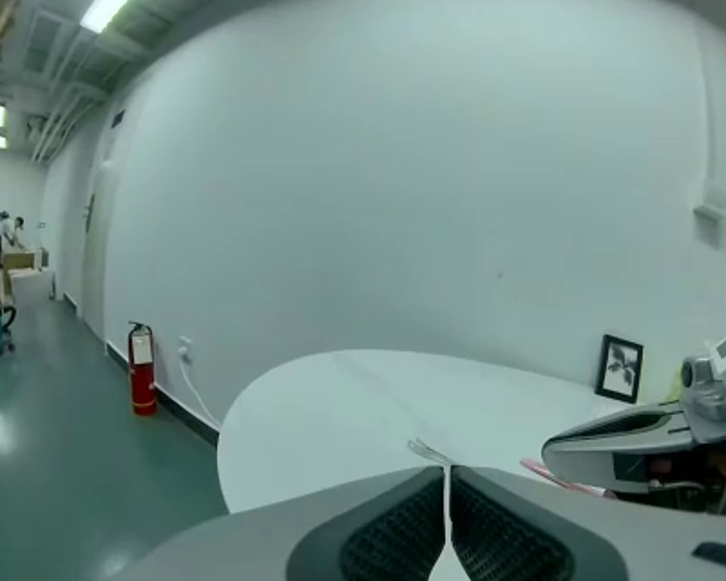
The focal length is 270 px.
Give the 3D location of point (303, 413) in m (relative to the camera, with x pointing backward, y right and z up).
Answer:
(-0.299, -0.072, -0.136)

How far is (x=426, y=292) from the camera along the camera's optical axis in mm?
724

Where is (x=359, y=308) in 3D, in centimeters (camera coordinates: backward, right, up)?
(-81.5, -1.2, -5.2)

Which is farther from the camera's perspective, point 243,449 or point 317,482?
point 243,449

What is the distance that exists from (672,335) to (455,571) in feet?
2.608

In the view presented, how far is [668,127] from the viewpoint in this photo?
0.416 m

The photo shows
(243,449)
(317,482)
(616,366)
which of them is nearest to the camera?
(317,482)

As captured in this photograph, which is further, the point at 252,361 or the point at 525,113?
the point at 252,361

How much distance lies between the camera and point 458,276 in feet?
2.246

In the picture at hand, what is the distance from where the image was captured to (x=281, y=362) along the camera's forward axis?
95.7 cm

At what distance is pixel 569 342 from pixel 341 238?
0.707m

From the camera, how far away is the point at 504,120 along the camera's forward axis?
639 mm

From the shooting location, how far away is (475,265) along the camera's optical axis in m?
0.666

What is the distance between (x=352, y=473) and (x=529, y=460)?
19.7cm

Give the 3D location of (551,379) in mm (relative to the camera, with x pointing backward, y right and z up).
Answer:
(-541, 454, -214)

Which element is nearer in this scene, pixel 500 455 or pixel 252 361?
pixel 500 455

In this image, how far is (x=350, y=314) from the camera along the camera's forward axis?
828mm

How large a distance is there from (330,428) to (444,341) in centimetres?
49.1

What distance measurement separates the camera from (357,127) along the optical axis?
0.841 meters

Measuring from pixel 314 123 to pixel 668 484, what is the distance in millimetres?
1151

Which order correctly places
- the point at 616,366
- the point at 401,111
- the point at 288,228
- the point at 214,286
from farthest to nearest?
the point at 214,286 → the point at 288,228 → the point at 401,111 → the point at 616,366

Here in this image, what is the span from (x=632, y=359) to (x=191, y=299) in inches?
63.73

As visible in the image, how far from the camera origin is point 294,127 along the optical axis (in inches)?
37.88
